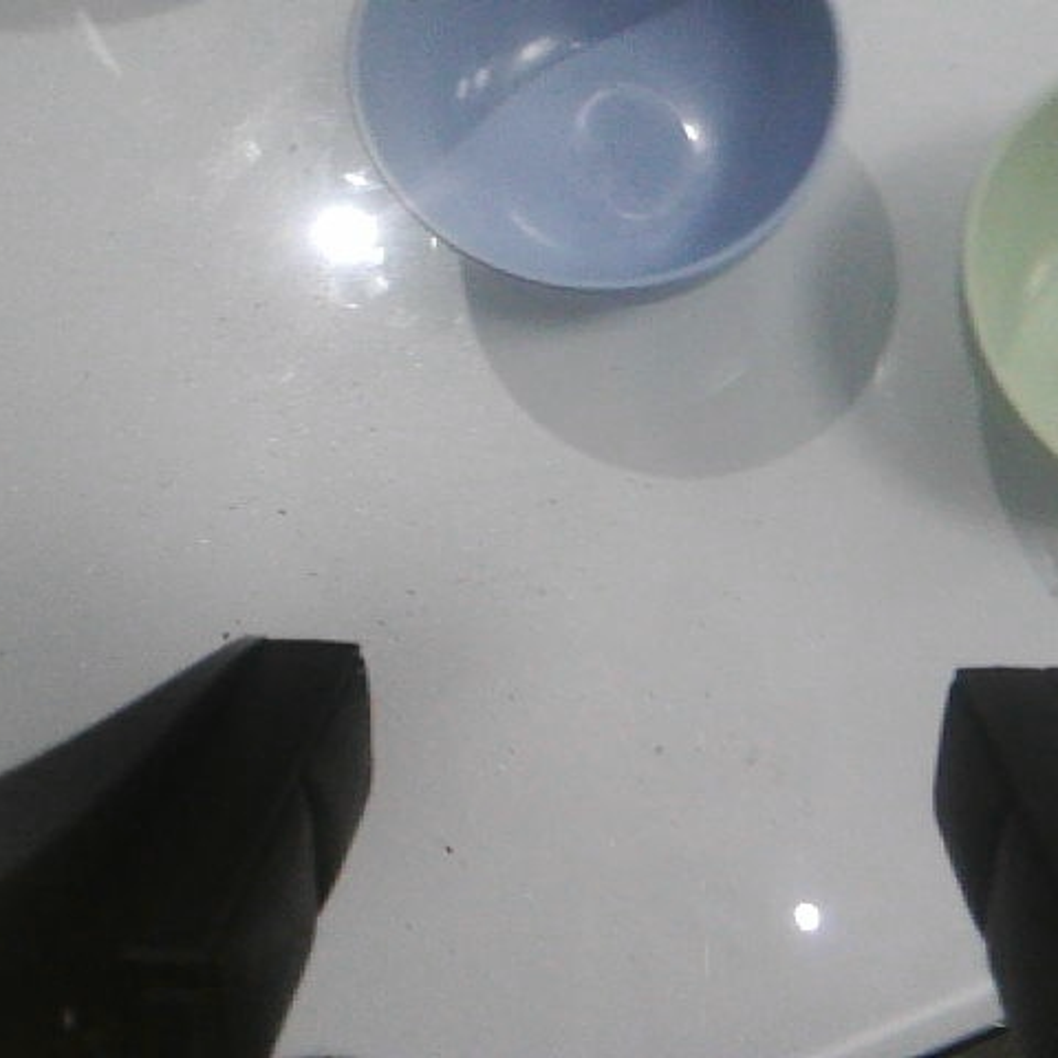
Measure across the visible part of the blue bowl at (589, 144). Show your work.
Physical size ≈ 12.2 cm
Edges: (369, 145), (821, 145)
Apparent size = 821 − 369 = 452 px
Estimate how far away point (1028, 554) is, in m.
0.322
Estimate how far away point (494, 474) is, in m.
0.326
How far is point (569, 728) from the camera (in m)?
0.309
